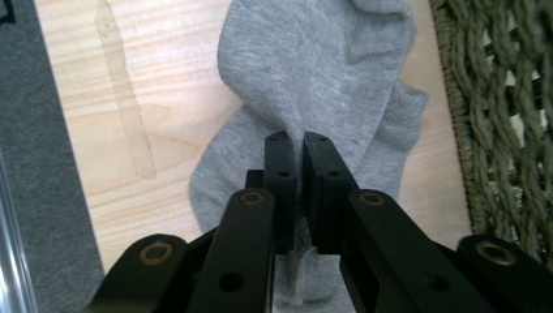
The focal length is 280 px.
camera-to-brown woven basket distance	10.2 centimeters
